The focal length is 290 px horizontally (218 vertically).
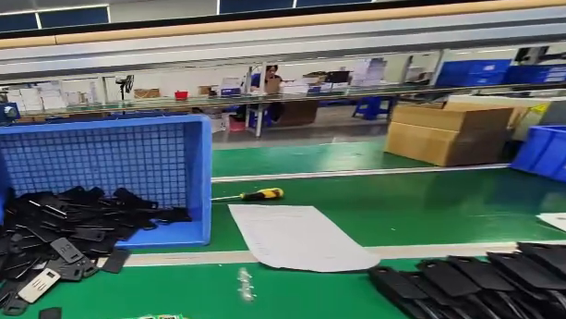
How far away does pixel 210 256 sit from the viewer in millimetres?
574

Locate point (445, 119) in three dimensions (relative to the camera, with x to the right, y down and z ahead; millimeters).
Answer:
(451, -162, 1312)

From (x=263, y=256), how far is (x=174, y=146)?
1.144 feet

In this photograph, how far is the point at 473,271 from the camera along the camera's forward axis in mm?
617

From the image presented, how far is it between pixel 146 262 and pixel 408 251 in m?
0.457

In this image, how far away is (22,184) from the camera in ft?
1.727

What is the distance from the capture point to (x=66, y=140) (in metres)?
0.542

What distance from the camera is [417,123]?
135.5 centimetres

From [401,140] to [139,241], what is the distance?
111.1 cm

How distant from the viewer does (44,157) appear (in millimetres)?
533

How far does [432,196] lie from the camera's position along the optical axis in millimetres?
1402

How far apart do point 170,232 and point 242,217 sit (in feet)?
0.628

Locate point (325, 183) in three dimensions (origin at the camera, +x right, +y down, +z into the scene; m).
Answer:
(0.135, 0.115, 1.264)

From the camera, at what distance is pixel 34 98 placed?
2832 mm

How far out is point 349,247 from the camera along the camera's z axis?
0.671 metres

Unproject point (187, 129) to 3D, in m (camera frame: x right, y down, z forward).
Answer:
(-0.188, -0.092, 0.650)
